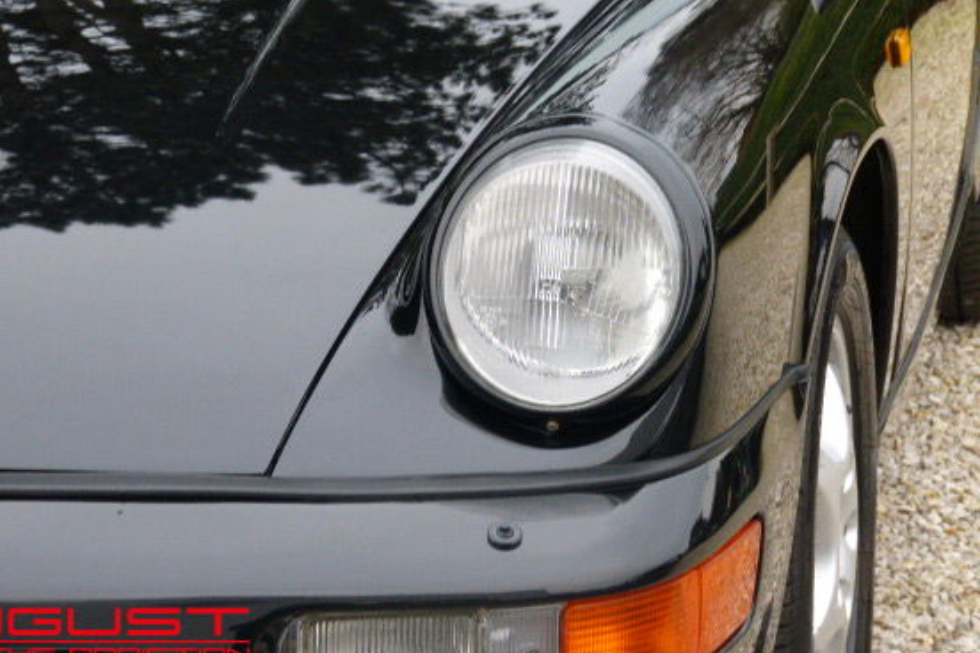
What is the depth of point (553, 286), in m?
3.078
